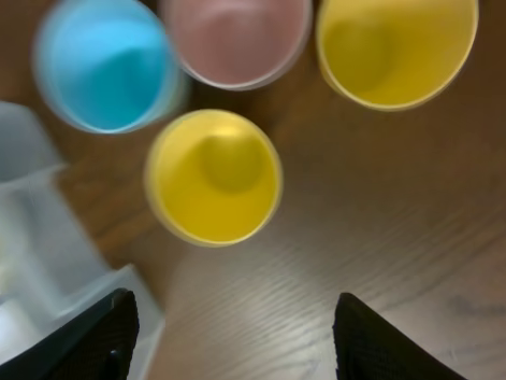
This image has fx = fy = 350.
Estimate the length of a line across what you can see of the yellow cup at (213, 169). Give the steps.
True span ≈ 7.7 cm
Edge pixels: (213, 110), (213, 245)
Apparent span = 245 - 110 = 135 px
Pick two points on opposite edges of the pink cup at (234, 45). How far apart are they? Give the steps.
True span ≈ 6.9 cm
Edge pixels: (175, 45), (303, 45)
Apparent span = 303 - 175 = 128 px
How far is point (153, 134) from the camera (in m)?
0.284
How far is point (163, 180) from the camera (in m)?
0.214
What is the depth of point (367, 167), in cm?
26.6
